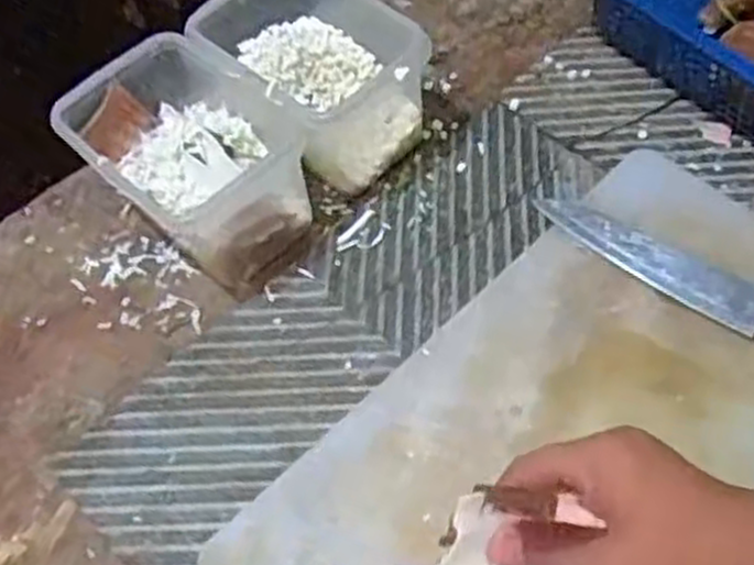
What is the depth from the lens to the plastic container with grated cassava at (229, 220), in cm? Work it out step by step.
Opposite edges: (108, 64), (298, 242)
Physical span across the line of sight ~ 17.8 cm
Span in the image = sqrt((298 - 108)**2 + (242 - 64)**2) = 260 px
Focal length ~ 880 px
Depth = focal length * physical span / span in the image = 880 * 17.8 / 260 = 60.2 cm
